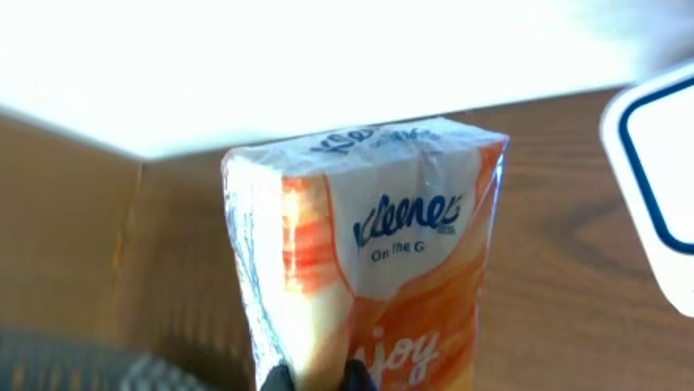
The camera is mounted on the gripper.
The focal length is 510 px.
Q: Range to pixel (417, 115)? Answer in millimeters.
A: 491 millimeters
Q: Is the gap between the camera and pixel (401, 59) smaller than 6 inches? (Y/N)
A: N
